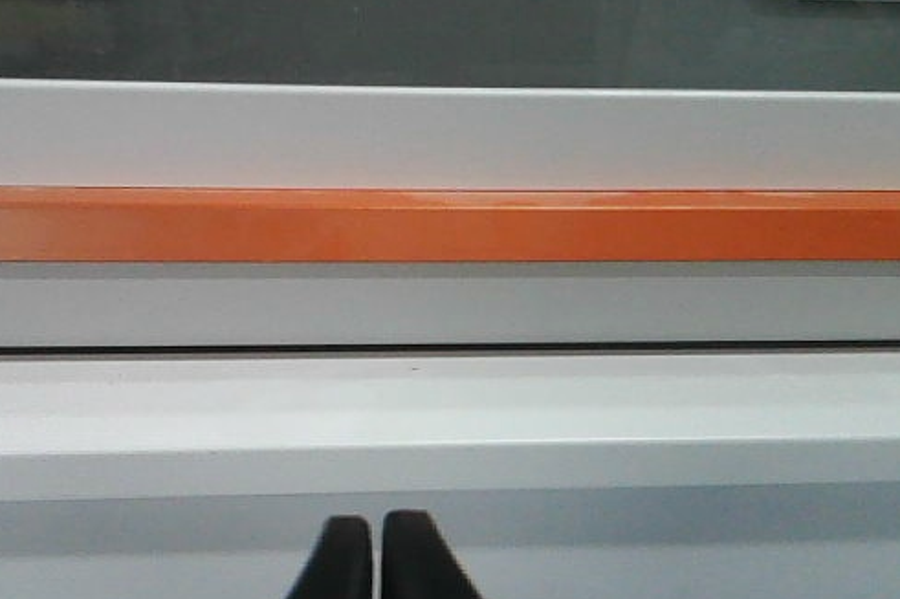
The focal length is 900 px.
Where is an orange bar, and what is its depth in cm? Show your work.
Position in the image: (398, 226)
Edges: (397, 192), (397, 261)
Apparent size = 261 - 192 = 69 px
Actual size ~ 2.6 cm
Depth = focal length * actual size / apparent size = 900 * 2.6 / 69 = 33.9 cm
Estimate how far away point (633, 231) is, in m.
0.328
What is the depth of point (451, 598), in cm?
9.3
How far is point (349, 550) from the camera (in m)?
0.104
